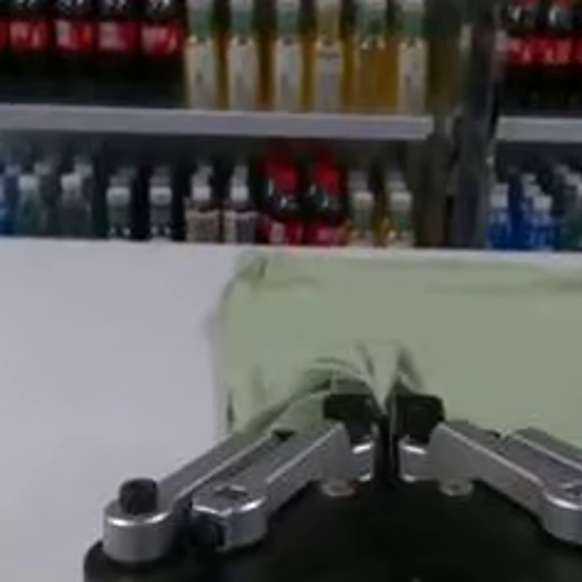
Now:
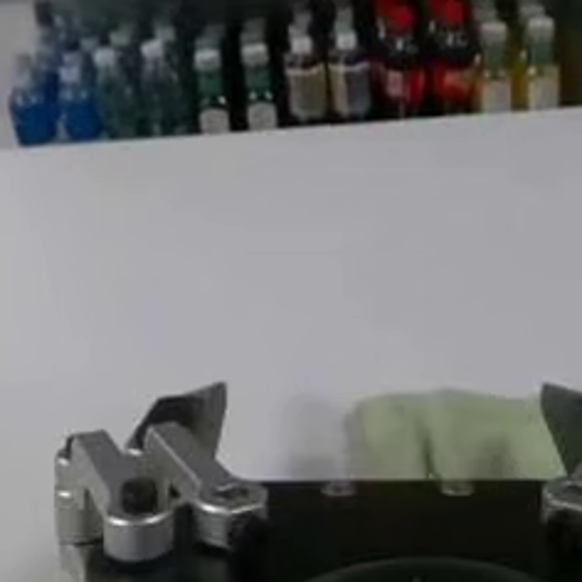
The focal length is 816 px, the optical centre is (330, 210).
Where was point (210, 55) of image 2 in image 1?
[121, 192]
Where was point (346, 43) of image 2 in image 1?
[239, 194]
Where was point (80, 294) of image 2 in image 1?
[43, 322]
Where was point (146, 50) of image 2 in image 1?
[65, 181]
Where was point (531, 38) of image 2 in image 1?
[393, 207]
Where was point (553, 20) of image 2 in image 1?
[412, 195]
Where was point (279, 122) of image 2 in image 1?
hidden
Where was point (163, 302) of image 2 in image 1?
[98, 330]
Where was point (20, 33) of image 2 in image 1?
out of view
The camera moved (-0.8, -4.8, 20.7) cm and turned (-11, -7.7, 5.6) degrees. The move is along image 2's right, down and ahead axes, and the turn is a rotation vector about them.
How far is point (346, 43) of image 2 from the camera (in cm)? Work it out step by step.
Match in image 1: (239, 194)
Lens distortion: small
With the camera's turn undone = (239, 194) rotated by (11, 7.7, -5.6) degrees = (340, 39)
Disparity in x = 340 - 346 = -6 px, too small to triangulate
Depth by eye ≈ 123.1 cm
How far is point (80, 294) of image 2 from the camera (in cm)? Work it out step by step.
Match in image 1: (43, 322)
Lens distortion: small
With the camera's turn undone = (43, 322) rotated by (11, 7.7, -5.6) degrees = (168, 184)
Disparity in y = 184 - 294 = -110 px
Pixels from centre = 184 - 210 = -26 px
Depth = (focal length · move down - pixels from centre · move ahead) / disparity = (816 · (-4.8) - (-26) · 20.7) / (-110) = (-3916.8 - (-538.2)) / (-110) = -3378.6 / (-110) = 30.7 cm
